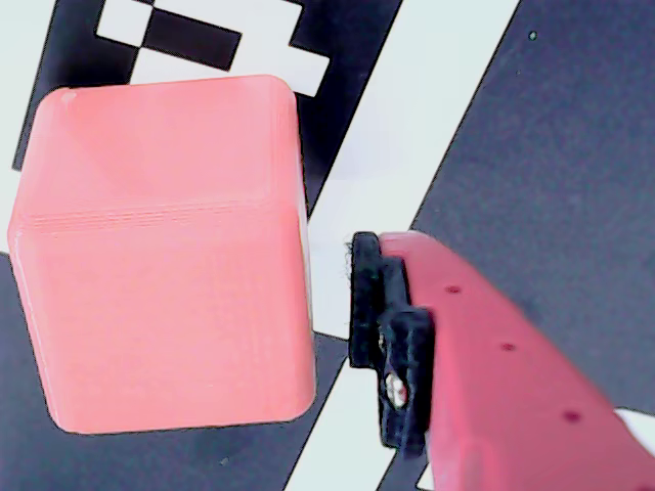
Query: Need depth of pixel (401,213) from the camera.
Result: 9.5 cm.
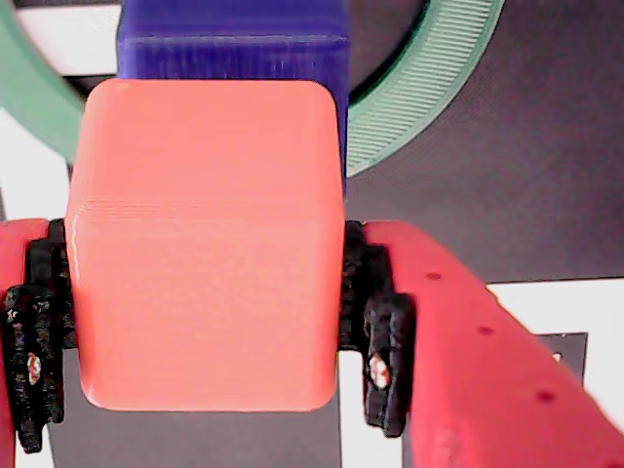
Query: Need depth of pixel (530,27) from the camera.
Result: 10.8 cm.
